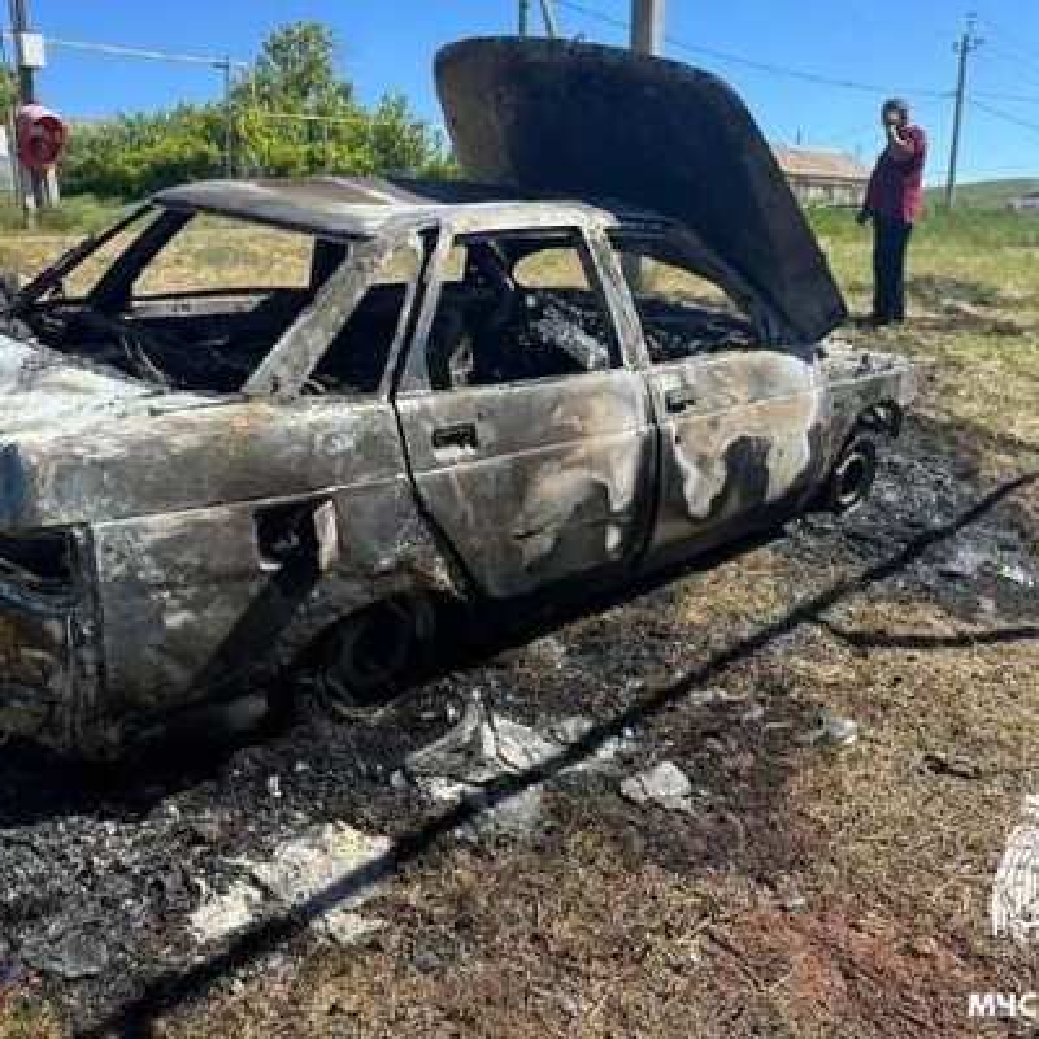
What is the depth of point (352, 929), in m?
2.770
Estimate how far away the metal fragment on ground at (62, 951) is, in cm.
261.7
